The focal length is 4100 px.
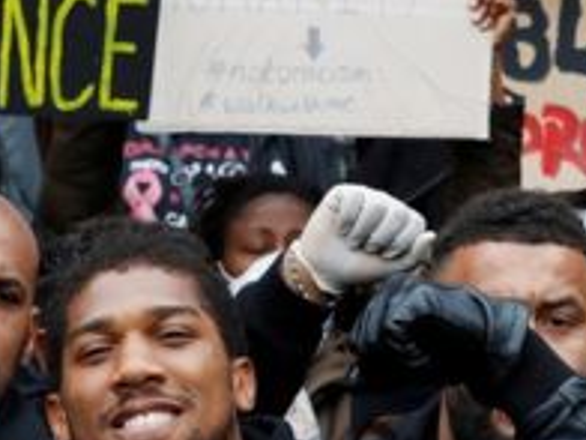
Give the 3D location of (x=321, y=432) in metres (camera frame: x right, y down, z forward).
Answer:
(0.05, 0.41, 7.91)

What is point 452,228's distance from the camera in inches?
281

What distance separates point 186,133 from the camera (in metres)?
9.38

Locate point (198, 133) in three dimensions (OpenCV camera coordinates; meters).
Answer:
(-0.21, -0.20, 9.36)

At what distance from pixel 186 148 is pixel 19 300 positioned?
2181 mm

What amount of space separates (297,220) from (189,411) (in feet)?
8.10

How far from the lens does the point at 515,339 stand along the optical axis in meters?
5.95

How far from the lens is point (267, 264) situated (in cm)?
758

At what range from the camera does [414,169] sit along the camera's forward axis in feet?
30.5

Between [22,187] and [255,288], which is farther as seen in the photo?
[22,187]

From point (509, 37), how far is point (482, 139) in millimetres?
336

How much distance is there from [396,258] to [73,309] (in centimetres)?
69

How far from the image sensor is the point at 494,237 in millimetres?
7009

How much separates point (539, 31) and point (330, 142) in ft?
1.81

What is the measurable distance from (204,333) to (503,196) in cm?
110

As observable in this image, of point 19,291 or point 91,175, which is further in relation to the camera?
point 91,175

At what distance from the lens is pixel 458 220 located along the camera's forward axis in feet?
23.5

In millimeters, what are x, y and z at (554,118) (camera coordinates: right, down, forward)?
(581, -226, 9134)

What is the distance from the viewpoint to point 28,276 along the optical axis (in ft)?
23.9

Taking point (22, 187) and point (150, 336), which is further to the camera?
point (22, 187)

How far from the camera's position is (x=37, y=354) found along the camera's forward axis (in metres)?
7.62
